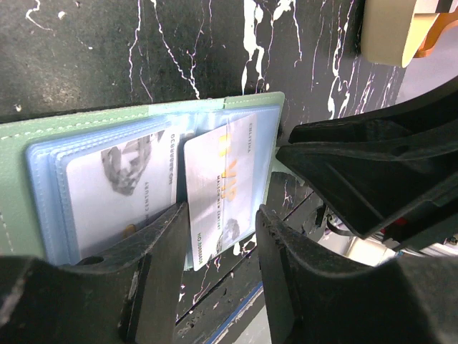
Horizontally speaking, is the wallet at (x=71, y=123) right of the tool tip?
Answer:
No
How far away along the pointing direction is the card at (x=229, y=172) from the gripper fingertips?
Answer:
Roughly 2.4 cm
